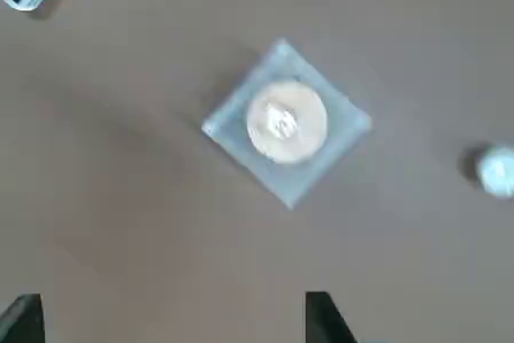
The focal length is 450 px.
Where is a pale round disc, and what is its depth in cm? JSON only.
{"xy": [286, 114], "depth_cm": 45.8}
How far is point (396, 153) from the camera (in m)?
0.58
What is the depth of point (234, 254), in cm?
60.3
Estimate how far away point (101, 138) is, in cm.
60.8
